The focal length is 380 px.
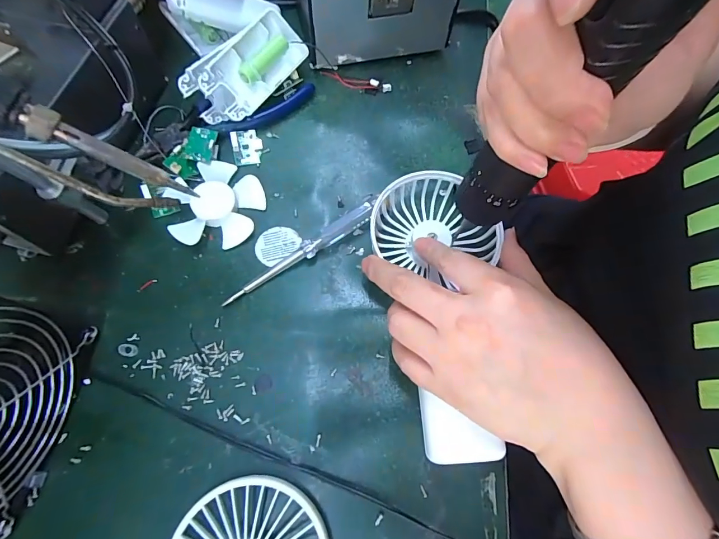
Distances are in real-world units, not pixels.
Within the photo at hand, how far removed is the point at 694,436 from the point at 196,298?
279mm

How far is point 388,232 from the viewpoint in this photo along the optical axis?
0.945 feet

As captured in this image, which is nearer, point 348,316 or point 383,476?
point 383,476

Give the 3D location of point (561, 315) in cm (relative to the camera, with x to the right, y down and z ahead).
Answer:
(10.2, 2.3, 19.2)

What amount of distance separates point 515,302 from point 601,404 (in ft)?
0.20

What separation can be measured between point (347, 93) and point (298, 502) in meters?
0.32

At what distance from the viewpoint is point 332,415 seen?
0.797 feet

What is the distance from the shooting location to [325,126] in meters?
0.33

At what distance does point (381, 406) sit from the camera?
24.5 cm

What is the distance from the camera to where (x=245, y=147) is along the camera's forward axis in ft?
1.01

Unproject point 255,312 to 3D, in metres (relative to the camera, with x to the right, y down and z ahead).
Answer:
(-0.071, 0.030, 0.262)

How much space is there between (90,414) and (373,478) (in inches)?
7.13

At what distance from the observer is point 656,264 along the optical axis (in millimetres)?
190

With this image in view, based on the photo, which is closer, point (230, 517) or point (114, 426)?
point (230, 517)

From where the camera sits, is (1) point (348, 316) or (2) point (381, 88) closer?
(1) point (348, 316)

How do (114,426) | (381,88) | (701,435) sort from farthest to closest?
(381,88)
(114,426)
(701,435)

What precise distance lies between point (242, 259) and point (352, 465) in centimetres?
15.8

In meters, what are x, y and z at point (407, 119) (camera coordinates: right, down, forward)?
(0.042, -0.131, 0.332)

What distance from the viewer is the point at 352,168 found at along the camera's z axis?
31.3cm

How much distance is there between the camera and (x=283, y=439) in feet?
0.77

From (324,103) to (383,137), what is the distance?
6.2 centimetres

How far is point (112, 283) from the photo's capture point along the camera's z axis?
268mm

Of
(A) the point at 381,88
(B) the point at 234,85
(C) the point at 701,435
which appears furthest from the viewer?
(A) the point at 381,88
